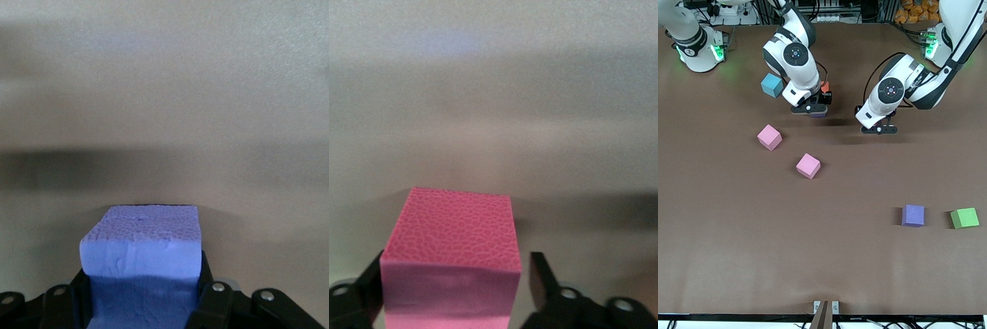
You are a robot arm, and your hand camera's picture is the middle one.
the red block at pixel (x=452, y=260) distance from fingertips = 2 in
